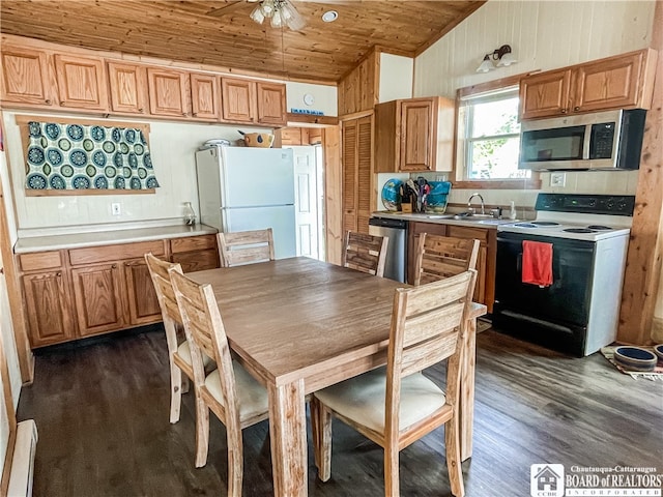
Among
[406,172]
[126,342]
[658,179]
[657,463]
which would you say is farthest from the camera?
[406,172]

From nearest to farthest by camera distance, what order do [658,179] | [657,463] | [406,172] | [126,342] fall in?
1. [657,463]
2. [658,179]
3. [126,342]
4. [406,172]

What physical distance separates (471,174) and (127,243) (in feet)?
11.1

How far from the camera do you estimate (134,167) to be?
360cm

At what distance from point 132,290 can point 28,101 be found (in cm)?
161

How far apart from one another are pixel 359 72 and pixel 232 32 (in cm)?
156

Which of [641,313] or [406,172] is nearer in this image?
[641,313]

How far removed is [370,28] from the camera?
12.9 feet

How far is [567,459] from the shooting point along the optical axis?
5.81ft

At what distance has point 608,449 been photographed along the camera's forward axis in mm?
1820

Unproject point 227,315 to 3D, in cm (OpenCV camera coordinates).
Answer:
(-43, 28, 160)

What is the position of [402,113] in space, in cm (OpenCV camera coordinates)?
(76, -144, 413)

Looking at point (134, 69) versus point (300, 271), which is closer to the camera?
point (300, 271)

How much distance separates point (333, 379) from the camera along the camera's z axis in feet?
4.26

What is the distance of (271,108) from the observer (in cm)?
410

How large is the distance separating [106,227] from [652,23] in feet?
15.2

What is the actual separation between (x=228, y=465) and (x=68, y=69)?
3.18 metres

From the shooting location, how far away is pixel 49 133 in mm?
3189

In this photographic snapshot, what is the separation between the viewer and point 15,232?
301 cm

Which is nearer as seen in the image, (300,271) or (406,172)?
(300,271)

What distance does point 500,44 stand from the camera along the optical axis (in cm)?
369

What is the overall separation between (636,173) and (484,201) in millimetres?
1301

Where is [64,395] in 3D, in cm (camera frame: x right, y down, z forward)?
(-165, 91, 240)
